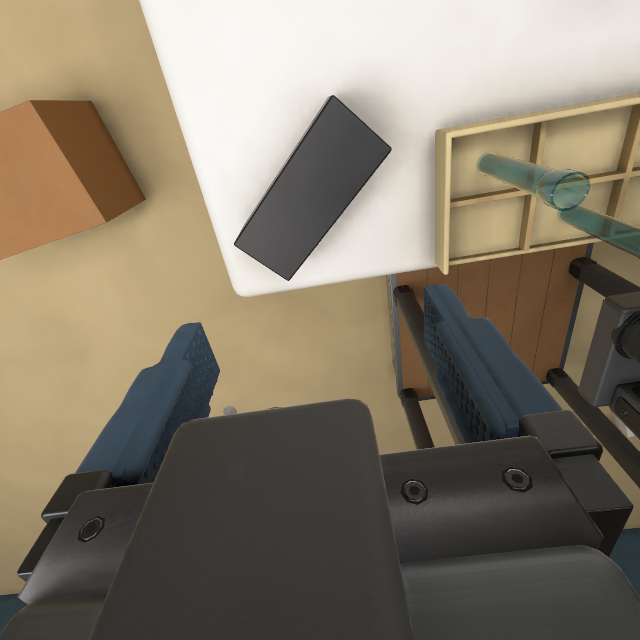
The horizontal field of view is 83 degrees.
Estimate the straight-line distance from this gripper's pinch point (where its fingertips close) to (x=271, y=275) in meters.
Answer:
0.21

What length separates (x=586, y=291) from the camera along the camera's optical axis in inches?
48.89

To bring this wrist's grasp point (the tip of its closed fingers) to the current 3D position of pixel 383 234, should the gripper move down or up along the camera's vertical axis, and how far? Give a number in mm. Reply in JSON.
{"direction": "up", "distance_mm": 87}

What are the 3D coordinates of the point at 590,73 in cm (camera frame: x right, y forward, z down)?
(21.1, 27.8, -19.2)

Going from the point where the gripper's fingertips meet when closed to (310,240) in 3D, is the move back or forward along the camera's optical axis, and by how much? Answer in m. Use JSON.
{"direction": "forward", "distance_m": 0.129}

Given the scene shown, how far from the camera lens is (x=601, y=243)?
1.15m

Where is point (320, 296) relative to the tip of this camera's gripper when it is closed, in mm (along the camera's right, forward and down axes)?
(4, 1073, -86)

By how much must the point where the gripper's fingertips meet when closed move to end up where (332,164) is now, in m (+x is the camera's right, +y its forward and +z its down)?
(0.011, 0.100, -0.117)

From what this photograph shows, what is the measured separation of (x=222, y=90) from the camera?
0.28 metres

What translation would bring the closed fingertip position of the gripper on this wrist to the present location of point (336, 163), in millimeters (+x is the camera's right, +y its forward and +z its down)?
(14, 99, -118)

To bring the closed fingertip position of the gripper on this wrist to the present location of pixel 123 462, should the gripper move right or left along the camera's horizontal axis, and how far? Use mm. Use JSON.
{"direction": "left", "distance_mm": 50}

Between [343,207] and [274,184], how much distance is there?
0.178ft

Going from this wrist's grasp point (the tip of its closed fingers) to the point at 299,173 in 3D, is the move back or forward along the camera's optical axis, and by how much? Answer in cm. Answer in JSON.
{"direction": "forward", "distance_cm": 10.2}

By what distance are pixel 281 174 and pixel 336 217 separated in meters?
0.05

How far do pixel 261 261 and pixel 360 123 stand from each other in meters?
0.13

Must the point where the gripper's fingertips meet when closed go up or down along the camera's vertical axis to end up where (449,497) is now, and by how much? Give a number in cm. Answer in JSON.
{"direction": "down", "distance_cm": 2.6}

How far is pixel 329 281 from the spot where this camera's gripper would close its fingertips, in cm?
21.5

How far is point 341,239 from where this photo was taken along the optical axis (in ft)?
1.13

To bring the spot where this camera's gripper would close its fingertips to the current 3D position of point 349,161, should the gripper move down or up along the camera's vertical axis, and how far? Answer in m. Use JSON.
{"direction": "up", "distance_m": 0.119}

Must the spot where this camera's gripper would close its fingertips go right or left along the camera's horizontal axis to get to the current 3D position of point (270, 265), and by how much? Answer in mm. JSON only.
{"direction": "left", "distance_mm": 39}
